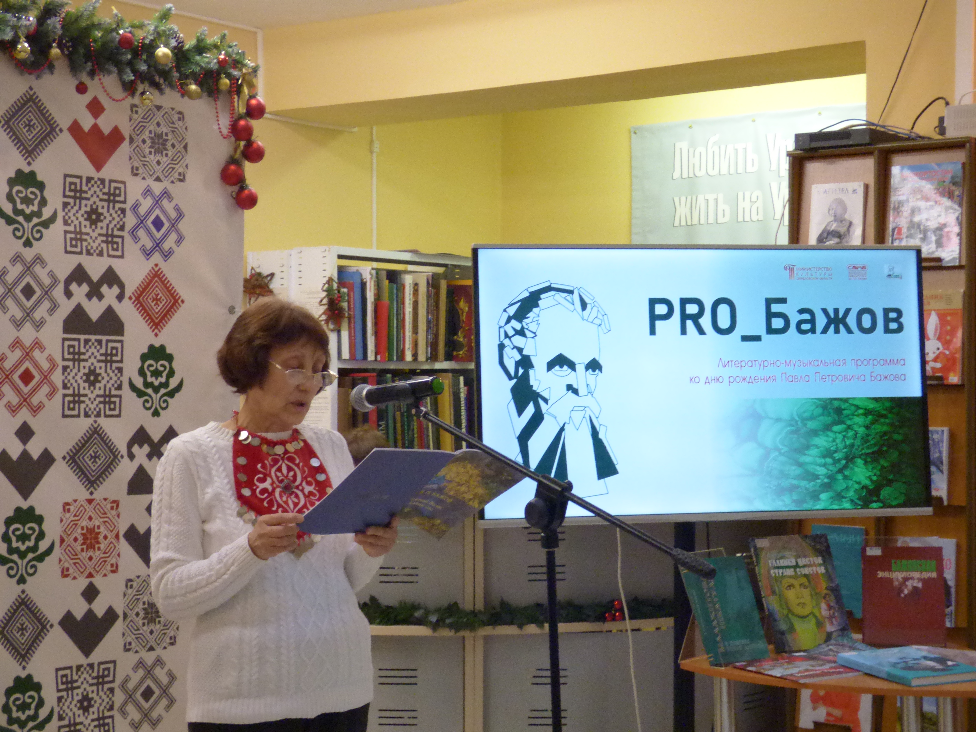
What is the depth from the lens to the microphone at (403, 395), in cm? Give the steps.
Edges: (350, 399), (443, 388)
Real size across the view ≈ 17.4 cm
Size in the image = √((443 − 350)² + (399 − 388)²) = 94 px
Focal length ≈ 1860 px
Distance from the camera = focal length × real size / size in the image = 1860 × 17.4 / 94 = 344.3 cm
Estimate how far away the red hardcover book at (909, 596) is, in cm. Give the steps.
Edges: (903, 547), (903, 645)
Real size across the view ≈ 25.6 cm
Size in the image = 645 − 547 = 98 px
Distance from the camera = focal length × real size / size in the image = 1860 × 25.6 / 98 = 485.9 cm
